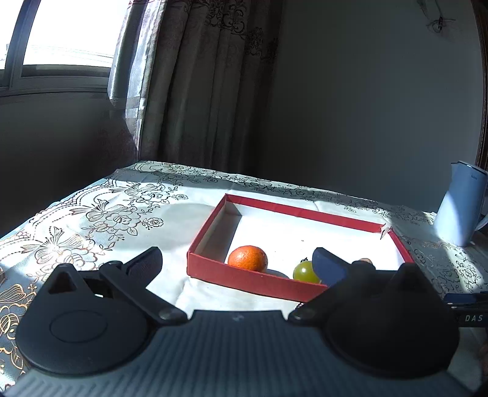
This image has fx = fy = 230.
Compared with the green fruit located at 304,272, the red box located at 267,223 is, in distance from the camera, farther.
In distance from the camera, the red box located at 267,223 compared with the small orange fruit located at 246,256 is farther.
